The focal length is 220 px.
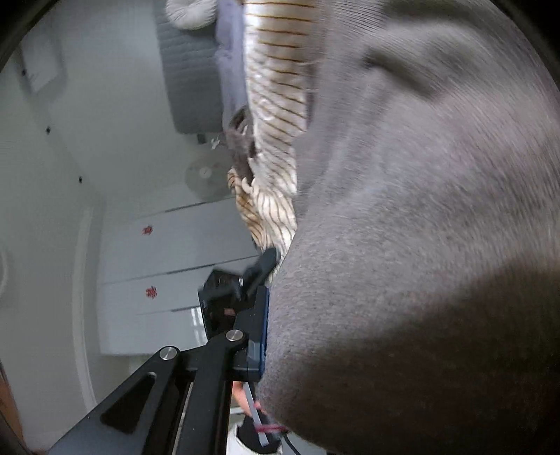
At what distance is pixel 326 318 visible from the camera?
7.0 centimetres

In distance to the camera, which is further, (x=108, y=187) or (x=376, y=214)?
(x=108, y=187)

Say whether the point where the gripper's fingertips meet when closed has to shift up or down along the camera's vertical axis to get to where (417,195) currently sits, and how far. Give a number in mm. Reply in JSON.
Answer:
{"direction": "up", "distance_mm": 54}

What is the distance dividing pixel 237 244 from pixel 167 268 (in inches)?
29.69

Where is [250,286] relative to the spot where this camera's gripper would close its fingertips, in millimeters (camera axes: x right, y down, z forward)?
(-22, 3, 46)

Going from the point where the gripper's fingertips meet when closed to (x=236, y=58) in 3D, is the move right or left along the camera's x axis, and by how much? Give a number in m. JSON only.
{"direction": "left", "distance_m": 0.129}

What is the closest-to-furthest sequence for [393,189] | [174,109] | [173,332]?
1. [393,189]
2. [174,109]
3. [173,332]

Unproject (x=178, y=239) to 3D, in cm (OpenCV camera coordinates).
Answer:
(-99.3, 1.4, 207.1)

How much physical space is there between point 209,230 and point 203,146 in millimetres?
846

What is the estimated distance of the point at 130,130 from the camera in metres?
1.471

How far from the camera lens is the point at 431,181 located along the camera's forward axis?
0.229 feet

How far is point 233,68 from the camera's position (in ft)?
2.036

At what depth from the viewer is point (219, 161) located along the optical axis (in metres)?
2.011

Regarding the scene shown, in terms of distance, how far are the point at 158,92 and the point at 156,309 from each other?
1.911m

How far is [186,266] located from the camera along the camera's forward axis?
77.51 inches

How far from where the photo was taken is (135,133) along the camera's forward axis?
152.5 centimetres

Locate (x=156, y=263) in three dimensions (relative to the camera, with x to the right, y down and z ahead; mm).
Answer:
(-1195, 250, 1936)

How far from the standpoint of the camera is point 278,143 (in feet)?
1.042

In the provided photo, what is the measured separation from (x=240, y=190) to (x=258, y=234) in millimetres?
149

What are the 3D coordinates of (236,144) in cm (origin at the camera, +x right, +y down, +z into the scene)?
(-10.4, -25.1, 52.9)

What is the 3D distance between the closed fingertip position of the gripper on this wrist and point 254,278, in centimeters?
4.7

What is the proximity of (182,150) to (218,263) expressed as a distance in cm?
116.0

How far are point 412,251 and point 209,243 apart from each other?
2.149 m

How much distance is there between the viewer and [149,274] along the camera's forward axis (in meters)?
1.875

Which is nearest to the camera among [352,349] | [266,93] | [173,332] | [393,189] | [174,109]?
[352,349]

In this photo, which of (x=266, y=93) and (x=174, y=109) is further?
(x=174, y=109)

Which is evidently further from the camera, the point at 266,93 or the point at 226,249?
the point at 226,249
